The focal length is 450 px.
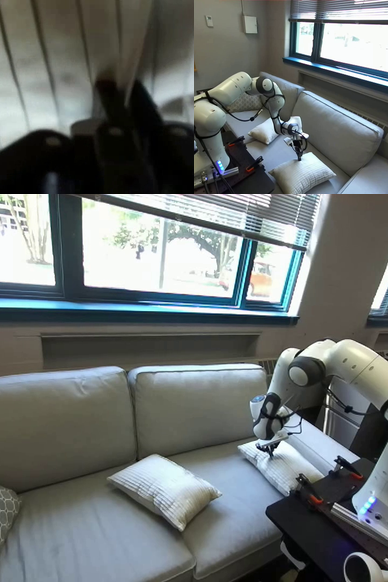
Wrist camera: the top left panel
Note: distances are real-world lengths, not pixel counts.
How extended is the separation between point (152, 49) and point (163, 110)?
0.02m

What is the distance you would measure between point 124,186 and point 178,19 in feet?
0.29

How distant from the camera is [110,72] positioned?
0.17 metres

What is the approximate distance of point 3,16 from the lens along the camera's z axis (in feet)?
0.54

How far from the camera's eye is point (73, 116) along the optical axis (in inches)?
6.91

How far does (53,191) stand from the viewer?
122mm

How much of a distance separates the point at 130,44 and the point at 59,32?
2.6 centimetres

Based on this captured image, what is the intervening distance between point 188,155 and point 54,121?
6.8 centimetres

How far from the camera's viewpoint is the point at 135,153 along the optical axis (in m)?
0.12

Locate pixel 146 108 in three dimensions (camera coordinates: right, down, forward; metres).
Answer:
(0.016, 0.004, 0.153)

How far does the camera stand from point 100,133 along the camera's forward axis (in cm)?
12.8

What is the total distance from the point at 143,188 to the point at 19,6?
9.1cm

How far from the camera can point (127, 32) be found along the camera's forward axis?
165mm

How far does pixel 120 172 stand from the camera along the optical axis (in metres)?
0.10

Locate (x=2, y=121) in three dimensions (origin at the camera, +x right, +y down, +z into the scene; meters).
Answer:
(-0.039, 0.010, 0.180)

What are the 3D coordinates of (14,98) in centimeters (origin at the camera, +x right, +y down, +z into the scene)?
(-3.3, 0.1, 17.6)

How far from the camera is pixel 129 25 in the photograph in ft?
0.54
